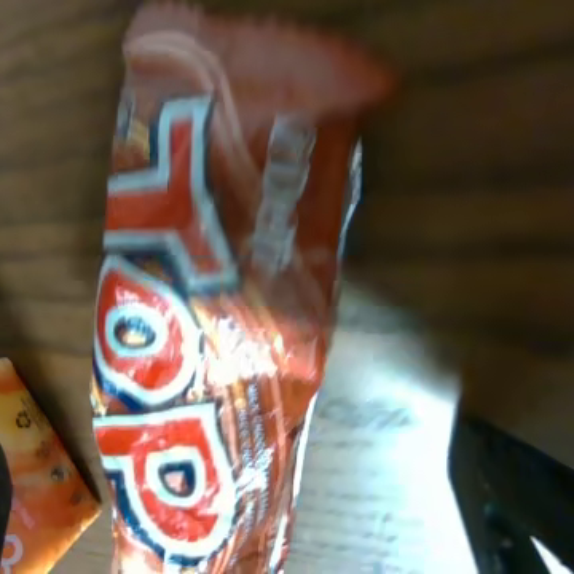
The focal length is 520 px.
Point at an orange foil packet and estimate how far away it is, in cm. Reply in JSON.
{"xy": [249, 93], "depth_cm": 7.6}
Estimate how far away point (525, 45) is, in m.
0.074
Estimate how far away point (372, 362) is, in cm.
9.9
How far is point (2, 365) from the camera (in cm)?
14.3
